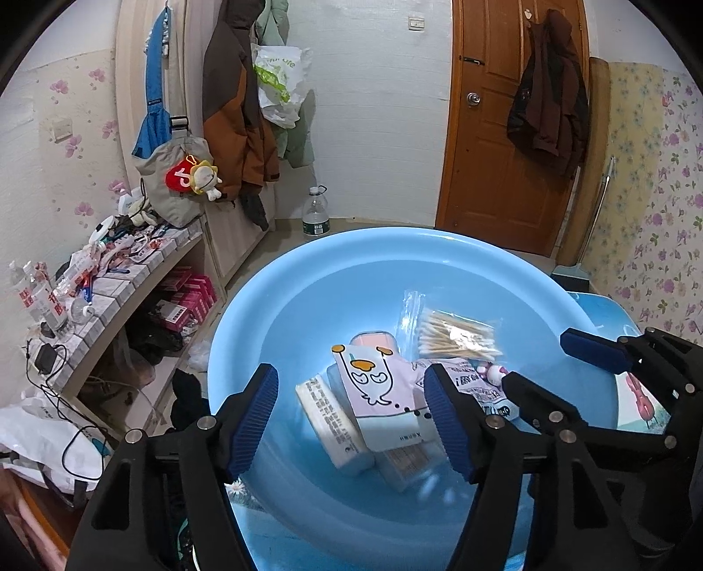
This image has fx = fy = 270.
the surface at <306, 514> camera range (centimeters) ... 7.1
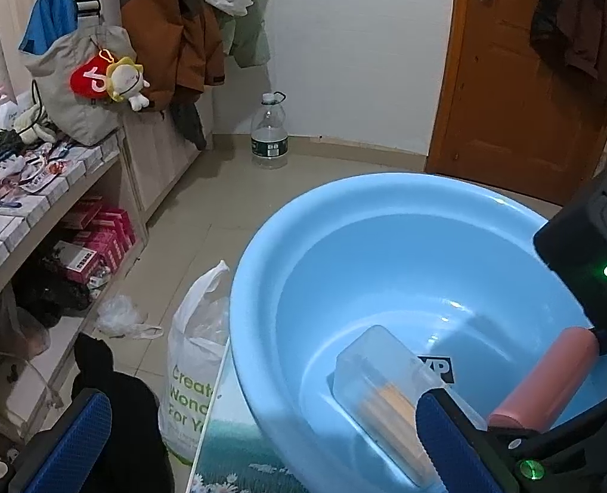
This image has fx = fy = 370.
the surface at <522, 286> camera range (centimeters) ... 23.5
